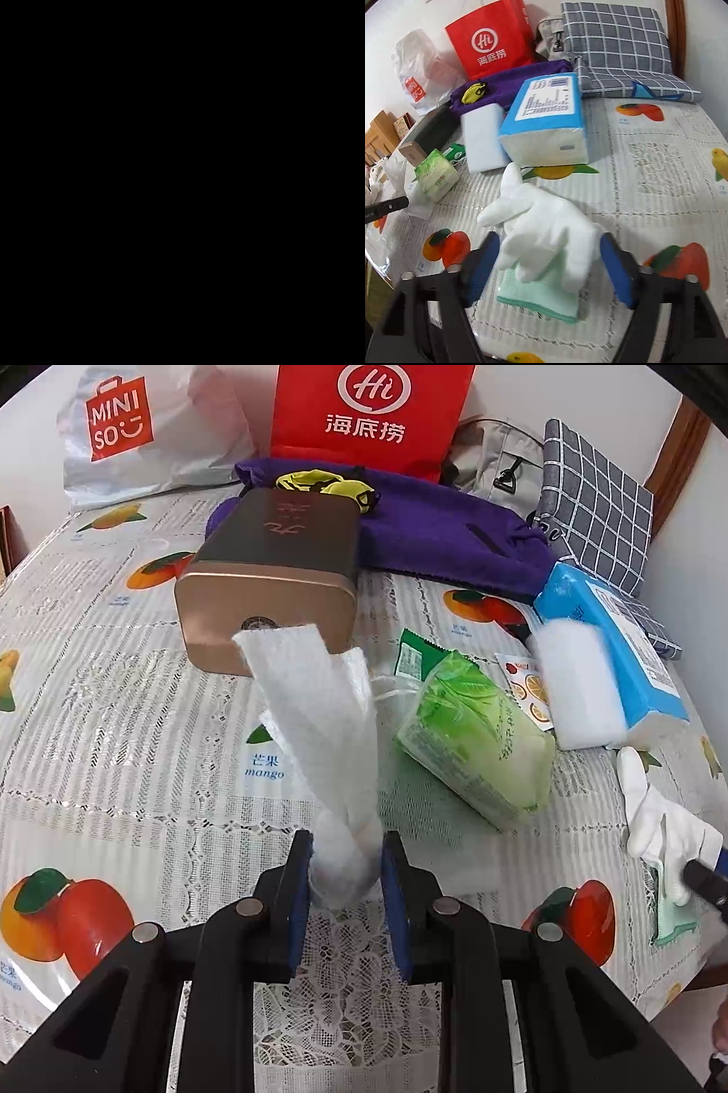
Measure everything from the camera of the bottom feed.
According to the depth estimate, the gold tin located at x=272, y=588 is 13 cm from the camera.
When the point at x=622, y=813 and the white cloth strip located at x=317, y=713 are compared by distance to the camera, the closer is the white cloth strip located at x=317, y=713.
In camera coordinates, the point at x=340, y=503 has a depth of 18 cm.
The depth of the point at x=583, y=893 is 15 cm.
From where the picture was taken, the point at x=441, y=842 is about 14 cm away.
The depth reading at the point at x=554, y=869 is 15 cm.
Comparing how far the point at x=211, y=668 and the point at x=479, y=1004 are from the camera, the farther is the point at x=211, y=668.
